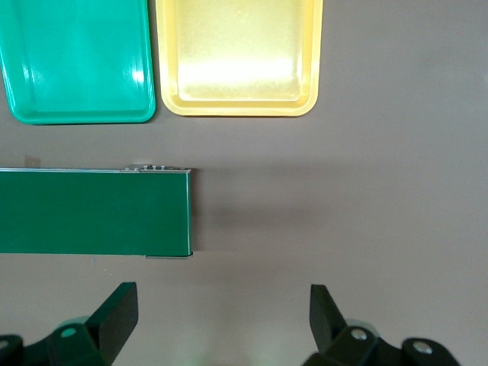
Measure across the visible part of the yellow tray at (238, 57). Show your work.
True size ~ 26.6 cm
Edge pixels: (159, 57), (319, 57)
Size in pixels = 319 - 159 = 160 px
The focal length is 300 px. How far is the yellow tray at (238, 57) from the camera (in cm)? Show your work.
Depth = focal length * true size / size in pixels = 300 * 26.6 / 160 = 49.9 cm
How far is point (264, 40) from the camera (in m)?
0.502
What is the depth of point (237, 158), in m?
0.548
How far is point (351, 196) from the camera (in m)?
0.565
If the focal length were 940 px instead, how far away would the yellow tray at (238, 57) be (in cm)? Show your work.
Depth = focal length * true size / size in pixels = 940 * 26.6 / 160 = 156.3 cm
